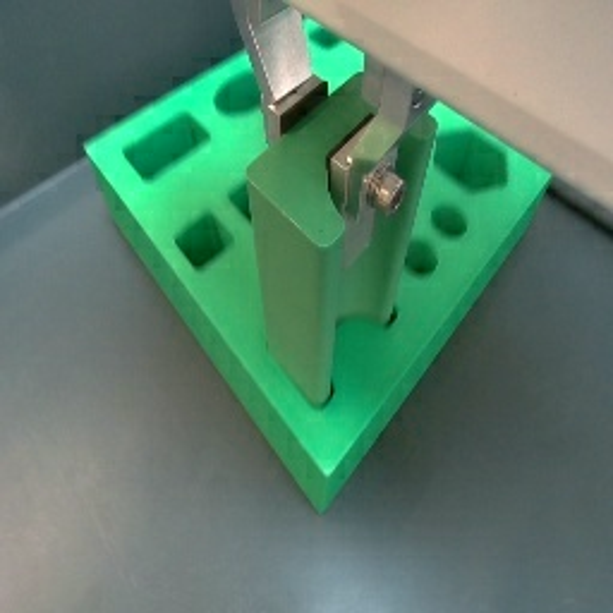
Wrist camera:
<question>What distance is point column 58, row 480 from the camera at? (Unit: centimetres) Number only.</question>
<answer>20.1</answer>
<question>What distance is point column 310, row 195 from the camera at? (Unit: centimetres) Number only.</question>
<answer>11.1</answer>
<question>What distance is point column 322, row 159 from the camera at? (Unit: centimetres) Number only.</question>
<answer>11.7</answer>
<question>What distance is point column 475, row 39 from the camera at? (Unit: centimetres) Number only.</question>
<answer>6.5</answer>
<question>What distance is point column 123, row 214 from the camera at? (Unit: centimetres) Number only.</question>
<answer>24.5</answer>
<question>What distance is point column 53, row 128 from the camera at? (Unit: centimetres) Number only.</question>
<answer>29.9</answer>
